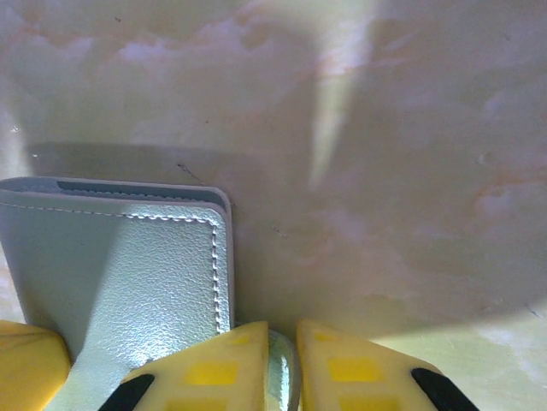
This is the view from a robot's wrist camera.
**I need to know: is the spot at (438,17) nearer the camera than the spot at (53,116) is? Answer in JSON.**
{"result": true}

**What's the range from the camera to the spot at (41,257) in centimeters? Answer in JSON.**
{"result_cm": 9}

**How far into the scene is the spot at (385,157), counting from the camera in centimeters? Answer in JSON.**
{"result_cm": 8}

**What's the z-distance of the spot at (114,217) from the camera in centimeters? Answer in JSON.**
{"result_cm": 8}

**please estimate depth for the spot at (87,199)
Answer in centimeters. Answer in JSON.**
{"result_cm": 8}

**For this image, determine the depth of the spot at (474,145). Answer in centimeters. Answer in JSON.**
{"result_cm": 7}

